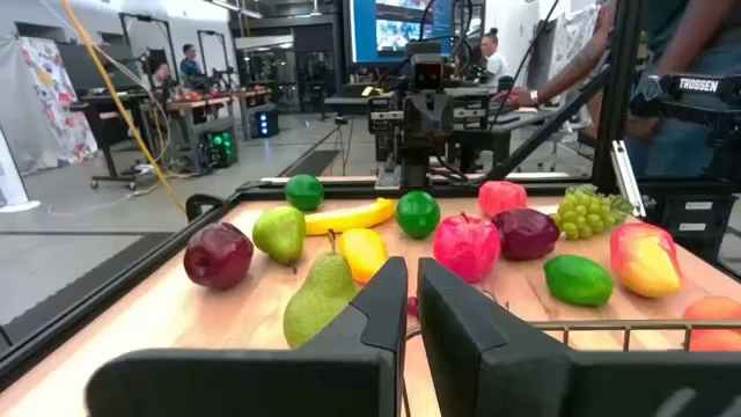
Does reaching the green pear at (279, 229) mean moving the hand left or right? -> left
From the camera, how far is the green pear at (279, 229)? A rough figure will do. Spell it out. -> five hundred one millimetres
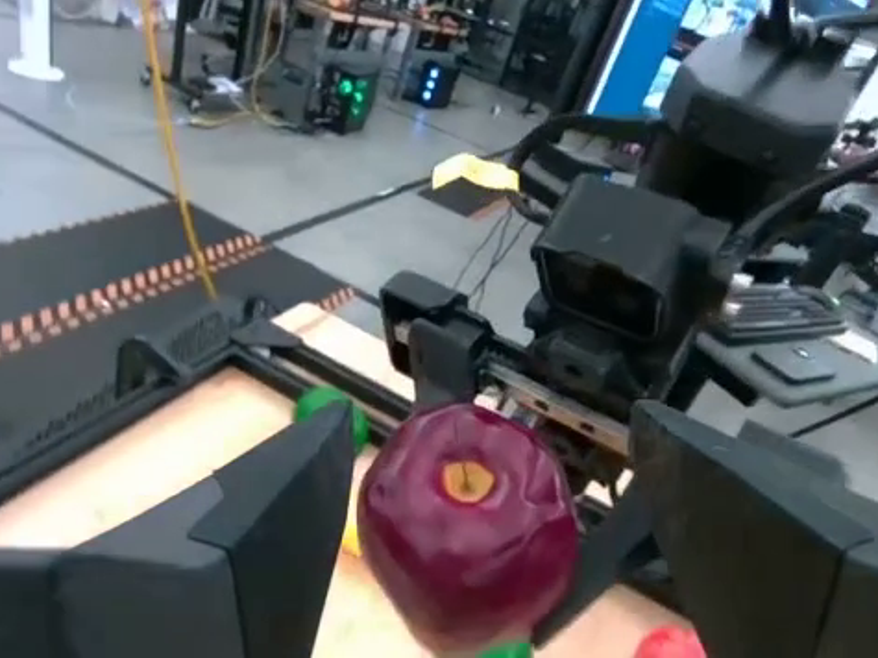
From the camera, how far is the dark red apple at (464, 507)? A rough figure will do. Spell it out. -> one hundred sixty millimetres
